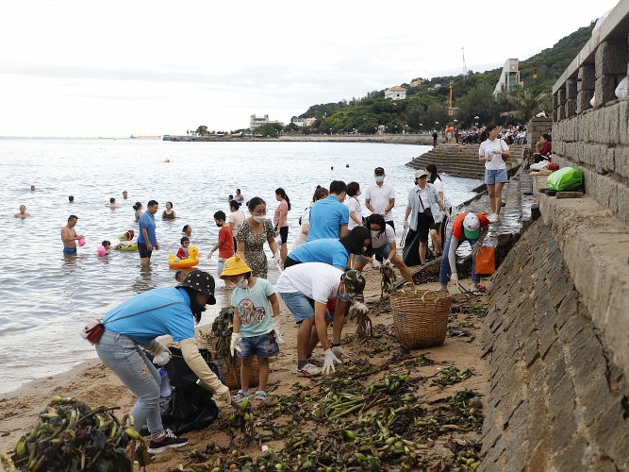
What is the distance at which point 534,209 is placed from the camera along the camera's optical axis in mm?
9503

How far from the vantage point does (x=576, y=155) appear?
26.4 ft

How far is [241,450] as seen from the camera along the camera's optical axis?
5219 millimetres

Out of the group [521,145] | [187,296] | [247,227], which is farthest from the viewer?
[521,145]

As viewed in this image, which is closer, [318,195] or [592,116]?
[592,116]

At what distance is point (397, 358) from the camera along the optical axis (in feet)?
22.1

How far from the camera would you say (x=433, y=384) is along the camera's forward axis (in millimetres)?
5731

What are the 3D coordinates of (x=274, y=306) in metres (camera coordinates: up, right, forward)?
(-0.68, -0.39, 6.24)

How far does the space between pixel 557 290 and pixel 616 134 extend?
4.52 feet

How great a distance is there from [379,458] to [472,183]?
34.4 m

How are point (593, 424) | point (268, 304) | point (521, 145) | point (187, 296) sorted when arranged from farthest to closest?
1. point (521, 145)
2. point (268, 304)
3. point (187, 296)
4. point (593, 424)

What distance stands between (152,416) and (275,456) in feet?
4.34

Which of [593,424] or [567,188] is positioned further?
[567,188]

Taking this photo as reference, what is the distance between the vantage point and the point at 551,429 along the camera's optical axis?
335cm

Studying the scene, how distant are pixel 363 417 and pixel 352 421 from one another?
0.32ft

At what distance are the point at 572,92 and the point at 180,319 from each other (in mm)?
7830

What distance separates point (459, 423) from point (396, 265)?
171 inches

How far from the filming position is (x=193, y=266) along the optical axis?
616 inches

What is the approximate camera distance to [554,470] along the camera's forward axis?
297 cm

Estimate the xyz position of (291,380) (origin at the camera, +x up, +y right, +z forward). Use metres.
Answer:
(-1.54, -0.24, 6.80)

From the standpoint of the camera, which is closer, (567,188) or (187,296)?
(187,296)

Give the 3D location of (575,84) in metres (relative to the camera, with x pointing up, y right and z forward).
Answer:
(2.39, 4.12, 10.02)

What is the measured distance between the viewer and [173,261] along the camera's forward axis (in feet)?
52.7
